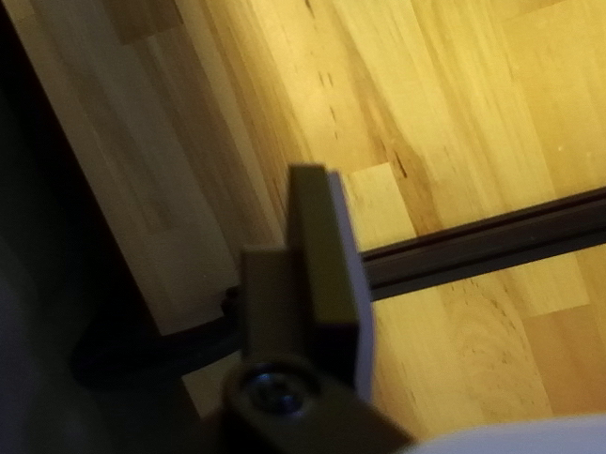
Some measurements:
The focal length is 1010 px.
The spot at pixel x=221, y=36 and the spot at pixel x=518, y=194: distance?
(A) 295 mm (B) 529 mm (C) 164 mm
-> C
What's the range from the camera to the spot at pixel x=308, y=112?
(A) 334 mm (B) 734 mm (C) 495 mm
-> C
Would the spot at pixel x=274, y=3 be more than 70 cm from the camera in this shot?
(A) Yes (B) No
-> B
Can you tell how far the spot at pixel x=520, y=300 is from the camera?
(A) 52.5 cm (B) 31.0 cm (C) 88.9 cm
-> A
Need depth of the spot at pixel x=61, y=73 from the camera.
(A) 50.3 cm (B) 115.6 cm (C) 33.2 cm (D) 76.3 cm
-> A
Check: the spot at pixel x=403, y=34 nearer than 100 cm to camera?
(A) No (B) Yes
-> B
